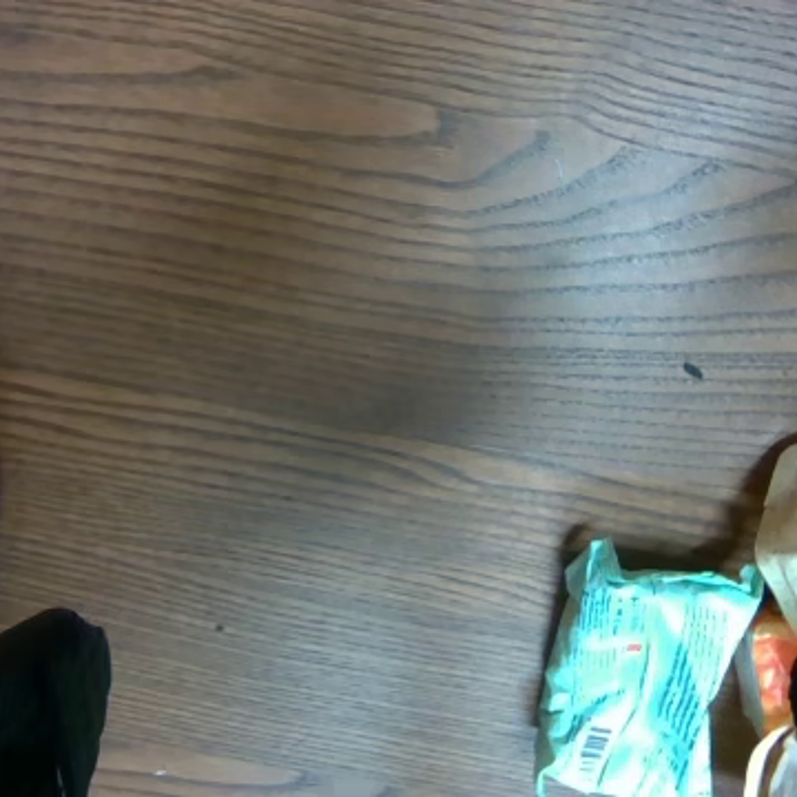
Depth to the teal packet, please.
26.5 centimeters
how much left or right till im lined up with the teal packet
right 7.8 centimeters
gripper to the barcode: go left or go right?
right
